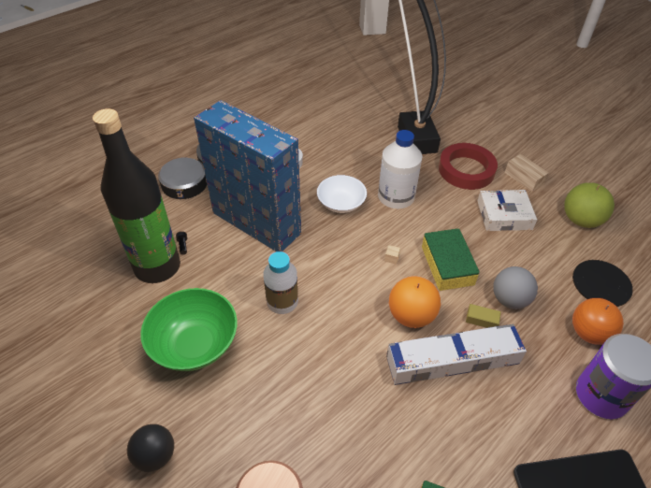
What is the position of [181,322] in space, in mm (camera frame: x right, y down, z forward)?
(-217, 120, 860)

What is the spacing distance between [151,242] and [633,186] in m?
0.895

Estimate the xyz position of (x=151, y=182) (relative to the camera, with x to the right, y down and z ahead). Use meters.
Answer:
(-0.243, -0.086, 0.790)

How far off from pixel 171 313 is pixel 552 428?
56.7 cm

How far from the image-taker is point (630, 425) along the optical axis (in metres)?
0.766

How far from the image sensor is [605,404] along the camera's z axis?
29.29 inches

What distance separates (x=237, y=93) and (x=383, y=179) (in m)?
0.451

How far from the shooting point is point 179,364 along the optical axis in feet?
2.662

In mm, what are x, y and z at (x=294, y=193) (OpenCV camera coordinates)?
(-50, -80, 898)

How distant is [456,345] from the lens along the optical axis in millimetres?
802

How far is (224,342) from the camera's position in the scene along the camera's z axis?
0.829 metres

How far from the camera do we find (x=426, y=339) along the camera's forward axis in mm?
807

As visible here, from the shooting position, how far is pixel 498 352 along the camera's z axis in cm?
79.4

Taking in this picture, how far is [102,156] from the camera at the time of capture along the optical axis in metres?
1.115

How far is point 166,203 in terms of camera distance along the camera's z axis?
103.3 cm

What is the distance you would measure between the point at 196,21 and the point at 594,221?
1.084 meters

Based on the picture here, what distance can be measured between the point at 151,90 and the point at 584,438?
3.550ft

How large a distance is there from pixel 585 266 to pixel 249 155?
1.924 ft
